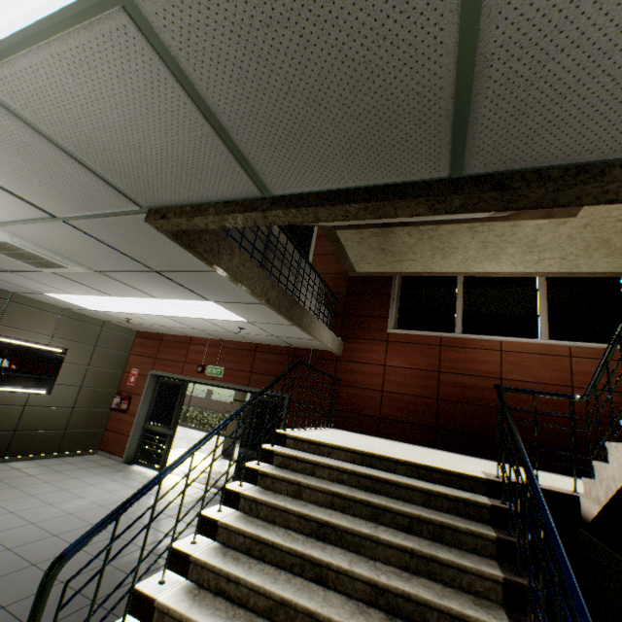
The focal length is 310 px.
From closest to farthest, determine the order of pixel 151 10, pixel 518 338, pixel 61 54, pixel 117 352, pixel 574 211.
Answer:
pixel 151 10 < pixel 61 54 < pixel 574 211 < pixel 518 338 < pixel 117 352

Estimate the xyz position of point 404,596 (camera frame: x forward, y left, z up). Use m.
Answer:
(2.16, -0.65, -1.98)

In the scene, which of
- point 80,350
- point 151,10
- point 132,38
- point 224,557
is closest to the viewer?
point 151,10

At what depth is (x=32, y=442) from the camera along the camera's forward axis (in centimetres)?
671

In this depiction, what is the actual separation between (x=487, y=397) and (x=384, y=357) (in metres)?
1.90

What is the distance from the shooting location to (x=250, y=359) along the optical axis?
733 centimetres

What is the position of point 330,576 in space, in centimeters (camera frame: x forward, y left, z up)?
(237, -15, -202)

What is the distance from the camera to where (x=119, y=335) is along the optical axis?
841cm

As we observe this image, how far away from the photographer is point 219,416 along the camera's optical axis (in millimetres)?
27500

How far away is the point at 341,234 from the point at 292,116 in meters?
4.28

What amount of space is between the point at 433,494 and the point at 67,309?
823cm

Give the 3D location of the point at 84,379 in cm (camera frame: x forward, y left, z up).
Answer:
(763, 557, -168)

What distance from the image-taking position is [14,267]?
4395 millimetres

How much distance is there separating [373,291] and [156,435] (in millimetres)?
6472

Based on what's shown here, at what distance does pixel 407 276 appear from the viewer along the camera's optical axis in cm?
681

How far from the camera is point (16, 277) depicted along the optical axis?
16.3ft

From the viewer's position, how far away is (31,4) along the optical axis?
1035mm

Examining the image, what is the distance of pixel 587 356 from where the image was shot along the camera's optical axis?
5.12m

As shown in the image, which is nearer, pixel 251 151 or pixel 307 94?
pixel 307 94

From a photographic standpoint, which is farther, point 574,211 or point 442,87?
point 574,211

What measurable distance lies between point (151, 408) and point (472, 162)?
9.01 metres

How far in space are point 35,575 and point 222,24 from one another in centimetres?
502

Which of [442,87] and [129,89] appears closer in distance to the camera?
[442,87]
